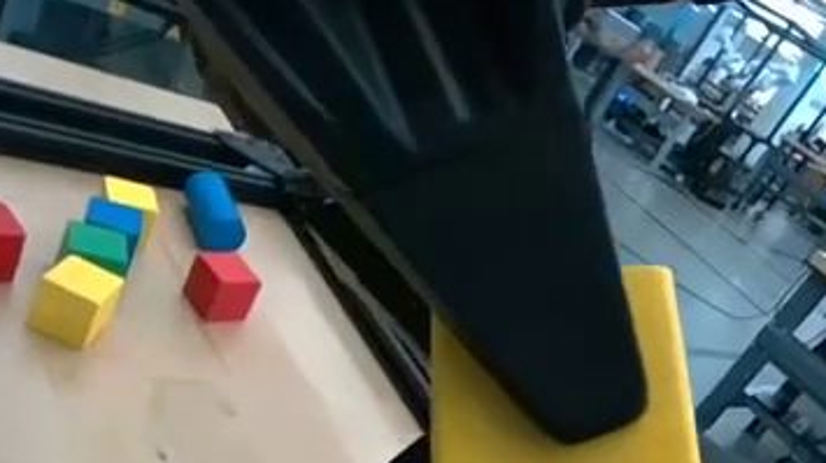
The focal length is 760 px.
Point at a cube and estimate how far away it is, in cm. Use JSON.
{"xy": [129, 191], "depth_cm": 46.3}
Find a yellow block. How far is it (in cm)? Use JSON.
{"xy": [77, 296], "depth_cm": 36.4}
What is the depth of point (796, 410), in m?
2.722
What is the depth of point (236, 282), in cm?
44.6
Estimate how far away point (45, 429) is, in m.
0.327
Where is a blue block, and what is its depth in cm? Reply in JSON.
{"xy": [217, 222], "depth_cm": 50.3}
